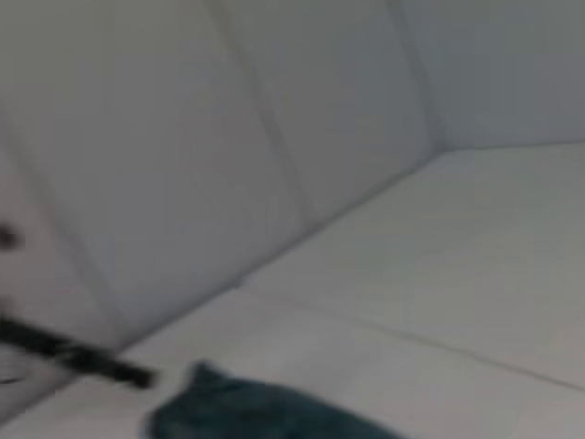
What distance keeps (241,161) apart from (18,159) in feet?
1.063

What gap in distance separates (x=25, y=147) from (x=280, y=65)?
0.407 m

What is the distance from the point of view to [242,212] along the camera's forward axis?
934 mm

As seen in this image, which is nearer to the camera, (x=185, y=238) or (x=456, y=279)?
(x=456, y=279)

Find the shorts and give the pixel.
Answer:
(248, 416)

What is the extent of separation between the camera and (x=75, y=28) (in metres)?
0.765

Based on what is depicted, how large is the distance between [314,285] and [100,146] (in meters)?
0.358

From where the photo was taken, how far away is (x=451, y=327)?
0.584 m

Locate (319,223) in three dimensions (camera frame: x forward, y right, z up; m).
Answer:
(1.013, 0.049, -0.007)

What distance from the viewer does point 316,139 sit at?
99.1cm

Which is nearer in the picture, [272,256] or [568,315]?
[568,315]

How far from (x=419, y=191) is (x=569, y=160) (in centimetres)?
24.5

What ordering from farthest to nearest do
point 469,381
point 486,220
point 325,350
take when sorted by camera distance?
point 486,220 → point 325,350 → point 469,381

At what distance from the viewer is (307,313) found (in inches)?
28.99

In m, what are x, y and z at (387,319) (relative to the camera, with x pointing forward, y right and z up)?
(0.648, 0.108, -0.115)

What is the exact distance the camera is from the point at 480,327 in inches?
22.24

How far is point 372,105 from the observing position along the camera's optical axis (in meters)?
1.046

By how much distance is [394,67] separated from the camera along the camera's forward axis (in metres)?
1.066
